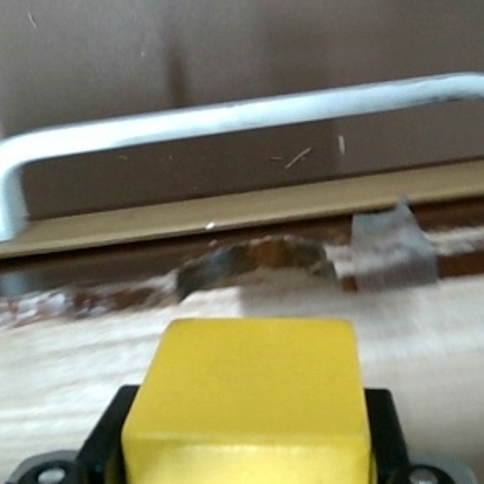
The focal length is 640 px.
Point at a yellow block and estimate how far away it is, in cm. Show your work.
Position in the image: (247, 431)
Edge pixels: (125, 451), (370, 451)
Size in the image = 370 - 125 = 245 px
Physical size ~ 4.7 cm
Depth = focal length * physical size / size in the image = 640 * 4.7 / 245 = 12.3 cm
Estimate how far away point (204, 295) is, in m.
0.22
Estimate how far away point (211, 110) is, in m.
0.18
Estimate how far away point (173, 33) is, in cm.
31.8
